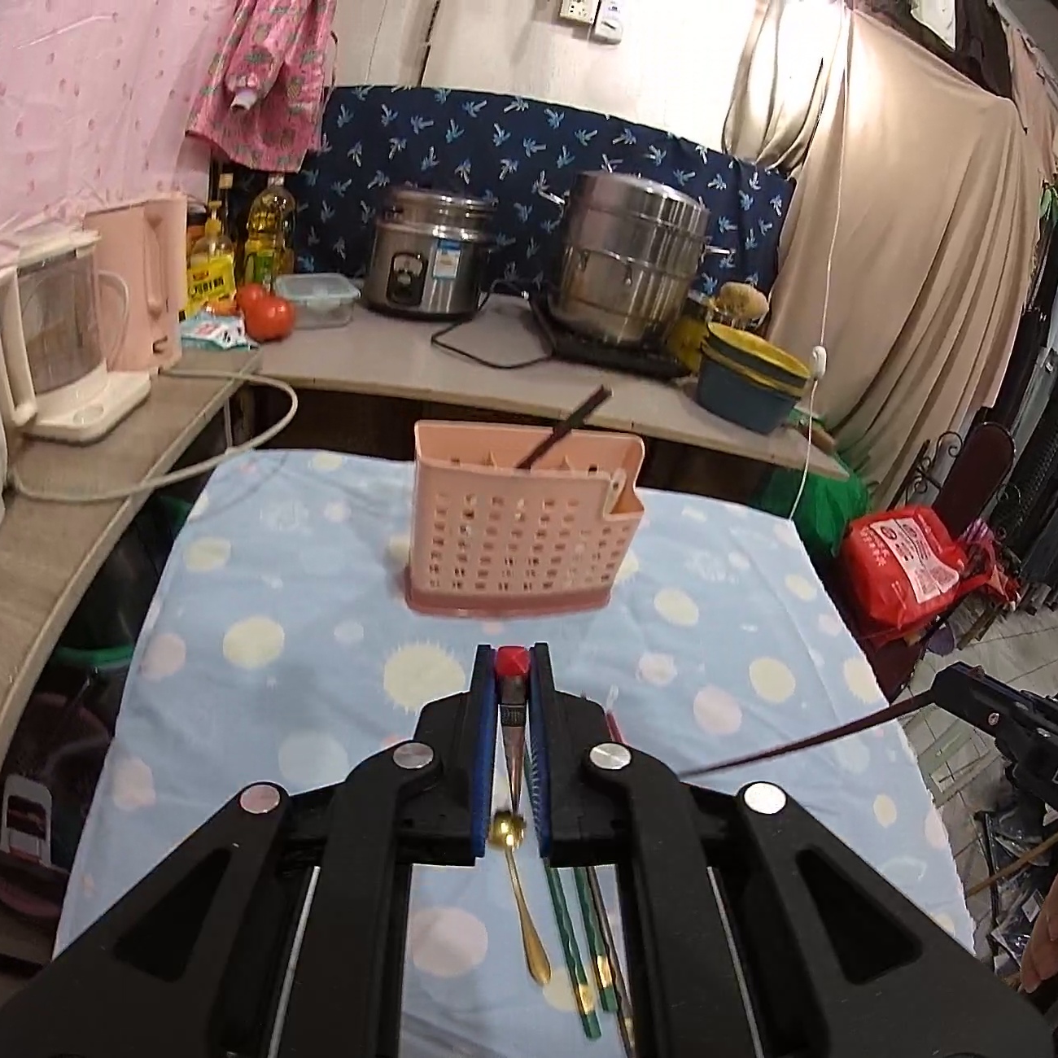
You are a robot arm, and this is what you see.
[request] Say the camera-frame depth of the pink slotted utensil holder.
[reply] approx. 373 mm
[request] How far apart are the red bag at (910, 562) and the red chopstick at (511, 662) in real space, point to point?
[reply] approx. 1211 mm
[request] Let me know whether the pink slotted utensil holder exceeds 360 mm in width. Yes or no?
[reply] no
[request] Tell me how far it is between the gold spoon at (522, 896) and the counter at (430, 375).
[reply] approx. 667 mm
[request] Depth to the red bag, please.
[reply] approx. 893 mm
